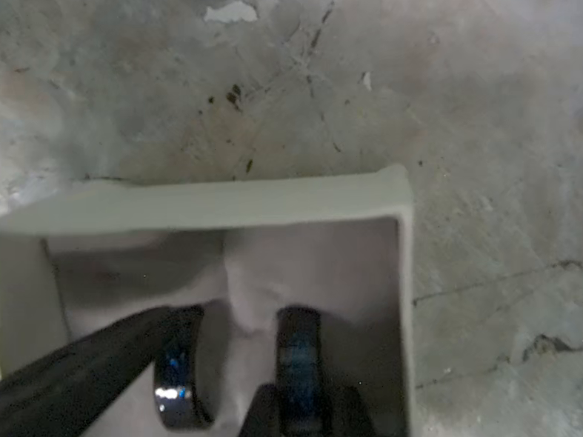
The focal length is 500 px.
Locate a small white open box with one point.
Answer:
(190, 199)

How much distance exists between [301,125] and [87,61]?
5.1 cm

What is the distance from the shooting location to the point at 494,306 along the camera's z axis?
0.110m

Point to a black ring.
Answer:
[299, 352]

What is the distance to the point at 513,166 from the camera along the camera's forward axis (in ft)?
0.332

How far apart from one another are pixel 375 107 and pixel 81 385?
0.231 feet

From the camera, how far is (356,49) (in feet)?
0.328

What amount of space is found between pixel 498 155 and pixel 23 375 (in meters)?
0.092

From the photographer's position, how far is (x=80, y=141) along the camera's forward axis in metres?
0.115

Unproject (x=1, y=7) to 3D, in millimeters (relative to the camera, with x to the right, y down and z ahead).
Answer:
(-67, -45, 110)

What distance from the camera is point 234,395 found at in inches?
4.79

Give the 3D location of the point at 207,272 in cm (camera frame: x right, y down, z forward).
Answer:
(-1.9, 1.0, 11.5)

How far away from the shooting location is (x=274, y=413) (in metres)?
0.091

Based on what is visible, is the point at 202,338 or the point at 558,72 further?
the point at 202,338

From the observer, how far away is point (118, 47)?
0.353 feet

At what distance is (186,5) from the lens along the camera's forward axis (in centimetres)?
10.3

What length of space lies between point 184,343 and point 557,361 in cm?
7.9
